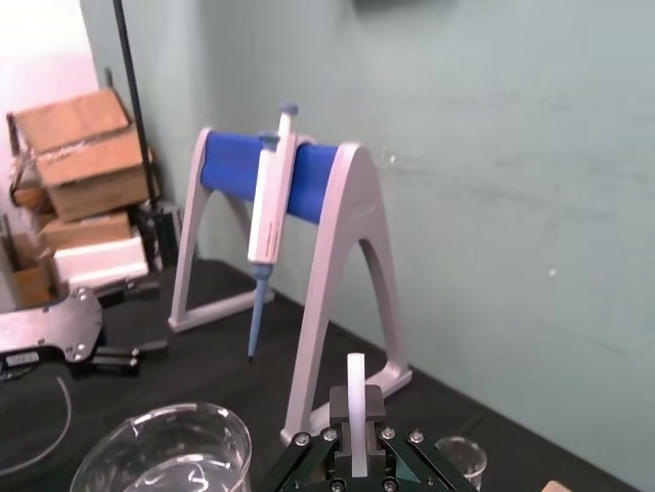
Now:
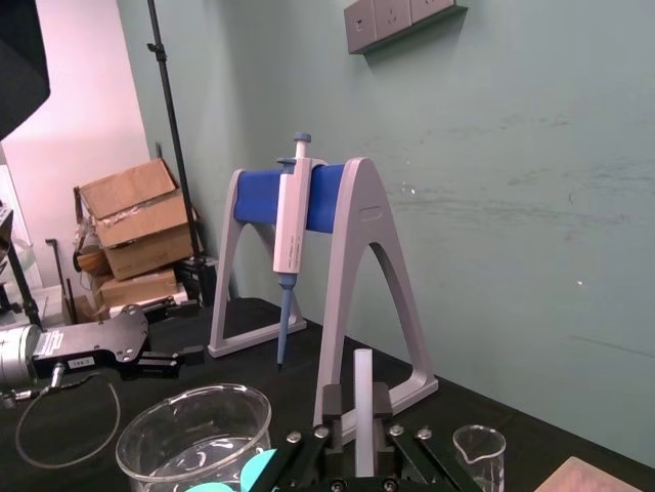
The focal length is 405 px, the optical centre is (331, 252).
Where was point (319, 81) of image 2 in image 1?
[298, 23]
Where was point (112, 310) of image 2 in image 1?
[57, 254]
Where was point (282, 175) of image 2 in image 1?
[263, 152]
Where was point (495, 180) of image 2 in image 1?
[481, 159]
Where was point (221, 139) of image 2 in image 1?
[182, 75]
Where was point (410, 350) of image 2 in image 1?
[387, 340]
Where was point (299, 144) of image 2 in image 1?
[284, 115]
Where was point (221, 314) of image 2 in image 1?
[184, 286]
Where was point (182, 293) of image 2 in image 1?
[137, 239]
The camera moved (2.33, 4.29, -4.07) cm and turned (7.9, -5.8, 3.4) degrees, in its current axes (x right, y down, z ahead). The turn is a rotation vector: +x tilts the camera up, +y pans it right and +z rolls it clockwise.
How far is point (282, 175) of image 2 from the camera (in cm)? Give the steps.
In image 1: (263, 152)
Lens distortion: small
With the camera's turn undone = (263, 152) rotated by (-7.9, 5.8, -3.4) degrees = (302, 213)
Shift in y = 213 − 175 = 38 px
Pixels from centre = 213 − 252 = -39 px
Depth = (focal length × move down − pixels from centre × move ahead) / shift = (405 × 4.29 − (-39) × (-4.07)) / 38 = (1737.45 − 158.73) / 38 = 1578.72 / 38 = 41.5 cm
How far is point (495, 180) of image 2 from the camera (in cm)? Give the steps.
In image 1: (481, 159)
Lens distortion: small
With the camera's turn undone = (481, 159) rotated by (-7.9, 5.8, -3.4) degrees = (521, 204)
Shift in x = 521 − 495 = 26 px
Pixels from centre = 521 − 331 = 190 px
Depth = (focal length × move right − pixels from centre × move ahead) / shift = (405 × 2.33 − 190 × (-4.07)) / 26 = (943.65 − (-773.3)) / 26 = 1716.95 / 26 = 66.0 cm
